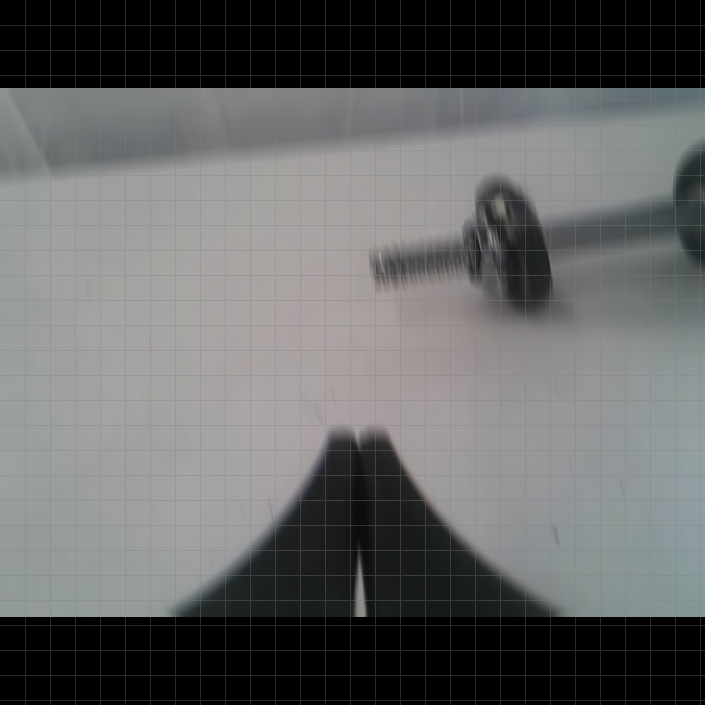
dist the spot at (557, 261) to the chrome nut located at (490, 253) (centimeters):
11.1
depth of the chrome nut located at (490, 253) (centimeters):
35.4
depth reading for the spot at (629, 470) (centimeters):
27.6
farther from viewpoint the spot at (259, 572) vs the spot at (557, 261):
spot at (557, 261)
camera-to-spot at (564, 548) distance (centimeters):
24.6
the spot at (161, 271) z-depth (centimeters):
48.3
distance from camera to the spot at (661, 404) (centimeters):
31.0
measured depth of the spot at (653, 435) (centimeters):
29.3
